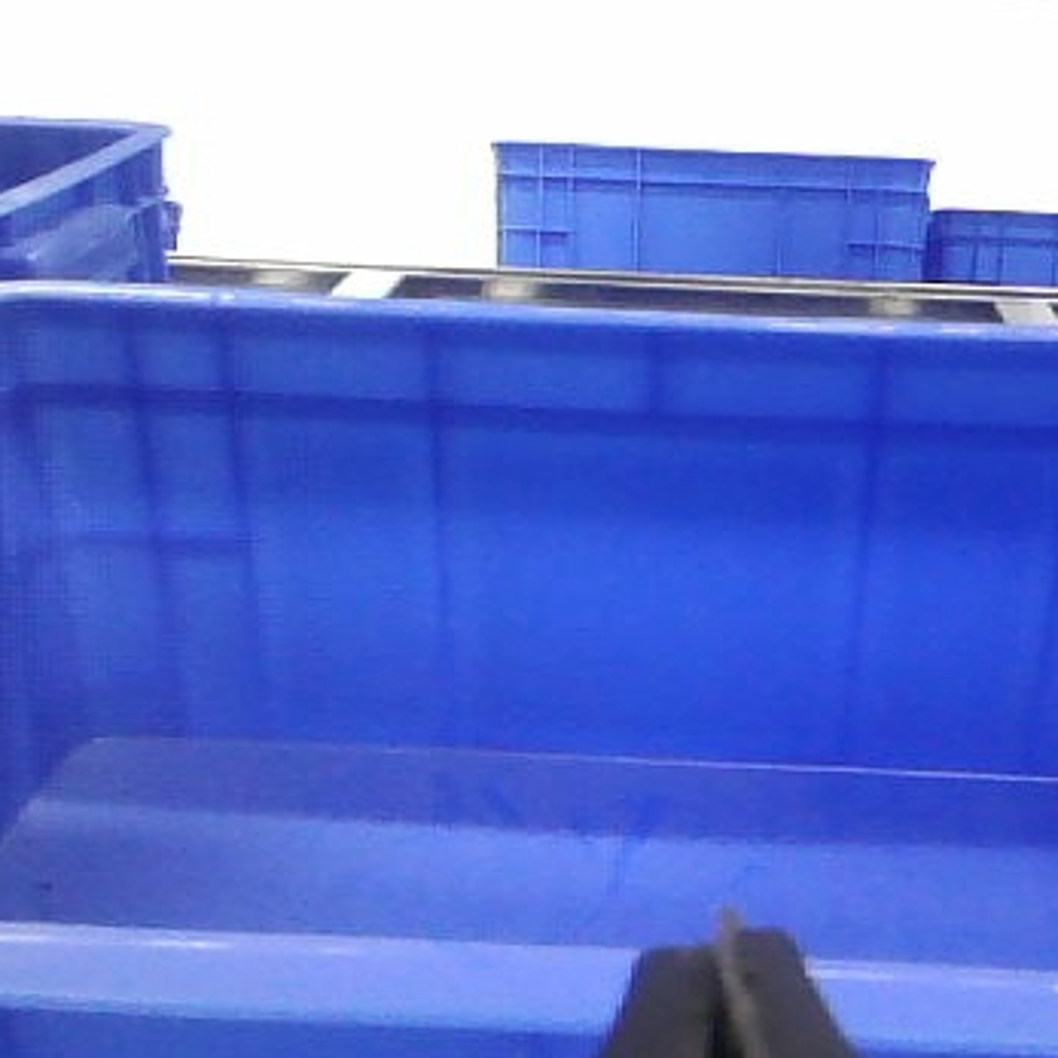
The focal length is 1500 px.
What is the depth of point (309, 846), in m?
0.479
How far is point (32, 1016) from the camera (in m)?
0.190
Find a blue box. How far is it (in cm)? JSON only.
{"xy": [980, 248], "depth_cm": 180.4}
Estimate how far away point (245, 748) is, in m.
0.526
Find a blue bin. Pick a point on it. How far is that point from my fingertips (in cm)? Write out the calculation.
Where the fingertips would meet: at (727, 1054), depth ≈ 11.7 cm
Blue bin: at (580, 205), depth ≈ 149.8 cm
Ahead = object depth - fingertip depth = 149.8 - 11.7 = 138.1 cm
Right of the fingertips ≈ -11.1 cm
Down from the fingertips ≈ -46.6 cm
Total distance = √(ahead² + right² + down²) = √(138.1² + (-11.1)² + (-46.6)²) = 146.2 cm
